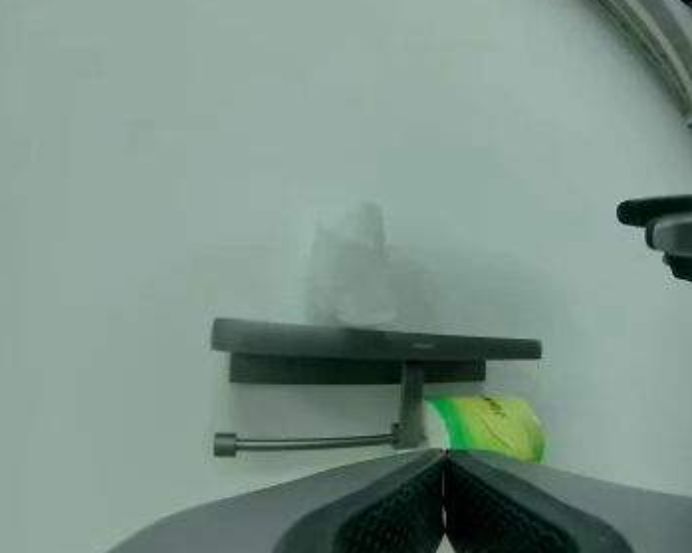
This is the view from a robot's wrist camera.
Question: what is distance between the surface at [294, 361] and the surface at [349, 224]
[inches] No need to be exact.
Answer: 6 inches

Question: So how far away from us is the surface at [304, 222] in this picture? [inches] No need to be exact.
Answer: 12 inches

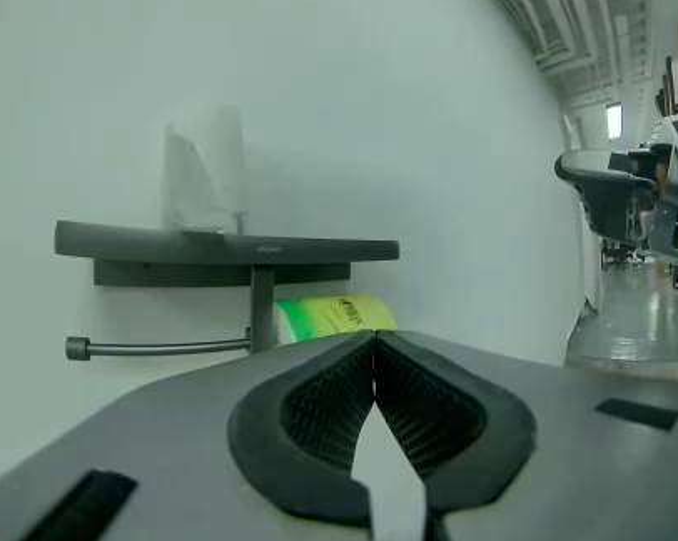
Question: what is distance between the surface at [401, 24] and the surface at [323, 346]
[inches] No need to be exact.
Answer: 24 inches

Question: So how far away from us is the surface at [299, 107] in this picture? [inches] No need to be exact.
Answer: 11 inches

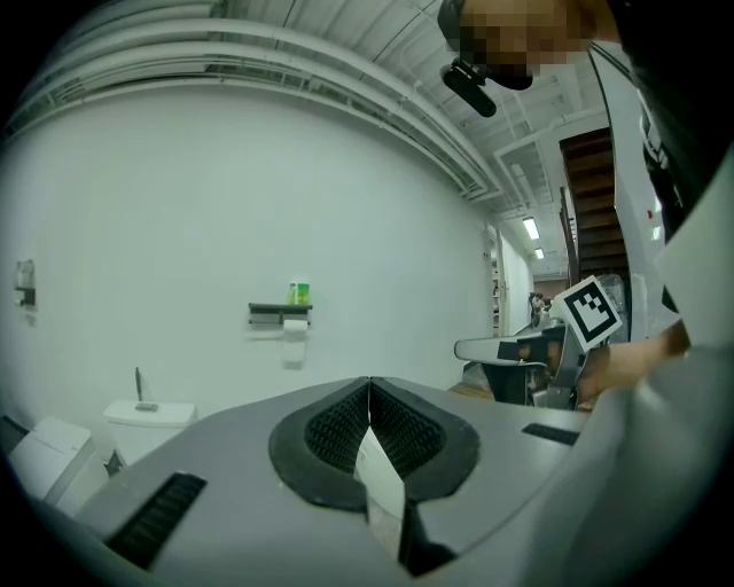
Question: what is distance between the surface at [424, 304] and the surface at [361, 142]
[inches] No need to be exact.
Answer: 57 inches

Question: So how far away from us is the surface at [424, 304] in this picture? [inches] No need to be exact.
Answer: 55 inches

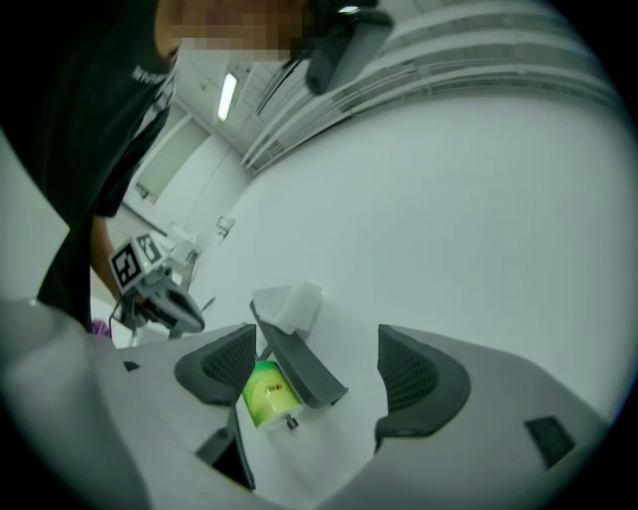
Question: what is distance between the surface at [366, 176] and the surface at [240, 164]
[inches] No need to be exact.
Answer: 162 inches

Question: So how far away from us is the surface at [417, 140] in this picture? [inches] No need to be exact.
Answer: 15 inches

